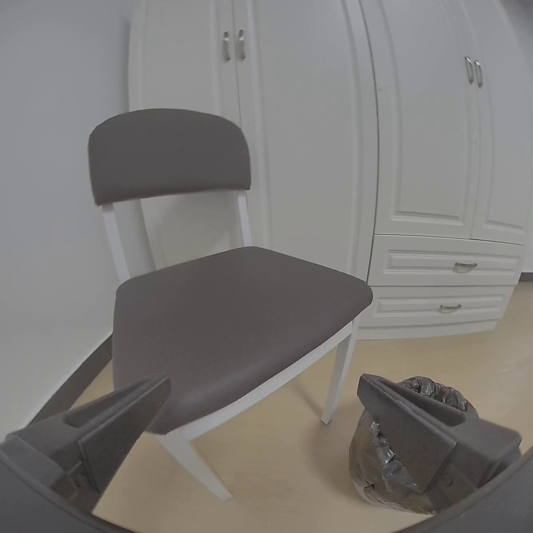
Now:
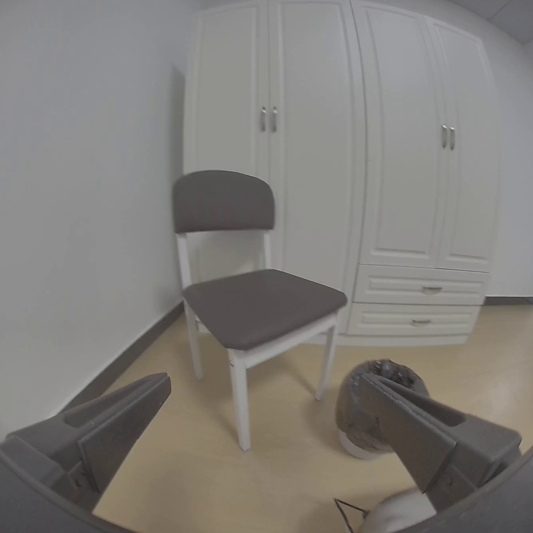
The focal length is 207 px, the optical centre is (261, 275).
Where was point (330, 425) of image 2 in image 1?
[341, 461]
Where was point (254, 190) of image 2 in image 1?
[218, 134]
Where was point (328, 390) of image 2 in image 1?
[339, 408]
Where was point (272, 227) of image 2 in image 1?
[247, 186]
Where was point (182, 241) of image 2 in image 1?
[108, 216]
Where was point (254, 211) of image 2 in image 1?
[218, 164]
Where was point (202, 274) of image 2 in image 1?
[168, 260]
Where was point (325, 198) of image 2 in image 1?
[323, 142]
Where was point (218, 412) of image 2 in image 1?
[192, 444]
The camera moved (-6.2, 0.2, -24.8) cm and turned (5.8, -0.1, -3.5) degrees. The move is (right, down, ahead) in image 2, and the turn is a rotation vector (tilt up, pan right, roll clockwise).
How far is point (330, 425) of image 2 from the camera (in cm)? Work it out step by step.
Same point in image 1: (341, 461)
Lens distortion: too large to triangulate
Depth by eye ≈ 59.0 cm
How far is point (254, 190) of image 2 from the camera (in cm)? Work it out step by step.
Same point in image 1: (218, 134)
Lens distortion: too large to triangulate
Depth by eye ≈ 73.0 cm
